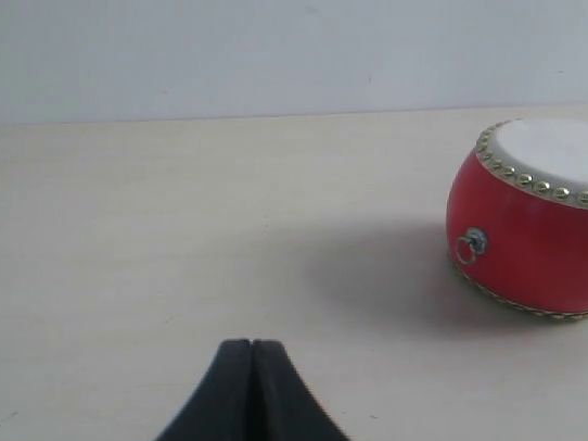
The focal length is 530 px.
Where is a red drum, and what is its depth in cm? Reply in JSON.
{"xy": [528, 232], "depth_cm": 32.5}
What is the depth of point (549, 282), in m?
0.327
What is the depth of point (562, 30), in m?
0.637
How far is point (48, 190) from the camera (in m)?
0.510
